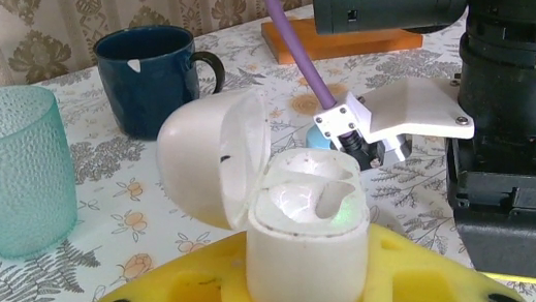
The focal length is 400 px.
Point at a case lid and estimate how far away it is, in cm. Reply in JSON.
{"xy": [213, 142], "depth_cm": 6.4}
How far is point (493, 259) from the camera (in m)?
0.198
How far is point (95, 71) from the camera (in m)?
0.515
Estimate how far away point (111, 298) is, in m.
0.063
